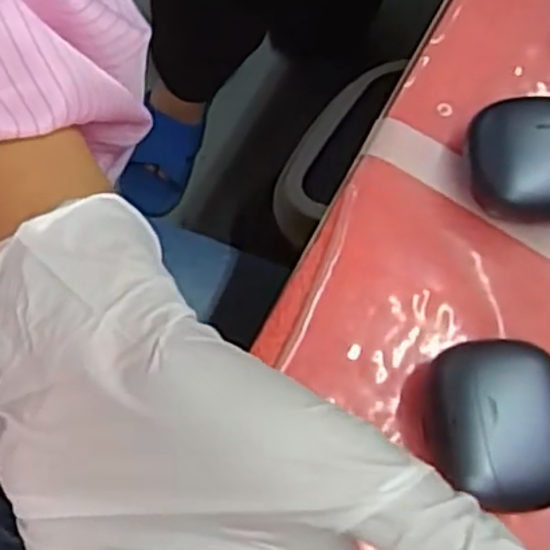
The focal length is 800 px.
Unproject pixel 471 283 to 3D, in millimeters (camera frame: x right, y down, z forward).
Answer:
(75, 3, 314)

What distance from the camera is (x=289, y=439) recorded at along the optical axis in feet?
0.538

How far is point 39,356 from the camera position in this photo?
0.591 feet

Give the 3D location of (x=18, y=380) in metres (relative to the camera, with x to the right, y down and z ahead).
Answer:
(-0.060, 0.025, 0.183)

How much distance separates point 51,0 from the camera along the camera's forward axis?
229 millimetres

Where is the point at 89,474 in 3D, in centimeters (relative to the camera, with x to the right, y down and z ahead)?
(-4.0, 4.3, 17.2)

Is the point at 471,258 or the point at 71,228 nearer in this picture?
the point at 71,228

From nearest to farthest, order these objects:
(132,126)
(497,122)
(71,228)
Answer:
(71,228) → (132,126) → (497,122)

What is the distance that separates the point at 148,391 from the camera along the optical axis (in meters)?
0.167

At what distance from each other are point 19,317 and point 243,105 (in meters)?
1.047

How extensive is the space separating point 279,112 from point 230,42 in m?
0.133

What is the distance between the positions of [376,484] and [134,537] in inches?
2.18

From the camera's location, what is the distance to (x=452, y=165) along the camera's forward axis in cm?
33.2

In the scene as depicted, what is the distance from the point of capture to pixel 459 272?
0.315 metres

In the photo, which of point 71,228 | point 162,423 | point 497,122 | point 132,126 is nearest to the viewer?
point 162,423

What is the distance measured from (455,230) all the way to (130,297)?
0.172 metres

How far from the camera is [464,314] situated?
31.3 cm

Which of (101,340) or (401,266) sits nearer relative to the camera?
(101,340)

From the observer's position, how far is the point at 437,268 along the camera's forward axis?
1.033 feet

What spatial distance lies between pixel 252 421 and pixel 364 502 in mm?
27

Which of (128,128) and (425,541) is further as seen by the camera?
(128,128)

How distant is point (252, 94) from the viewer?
3.913 feet

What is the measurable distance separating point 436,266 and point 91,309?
17.1 centimetres
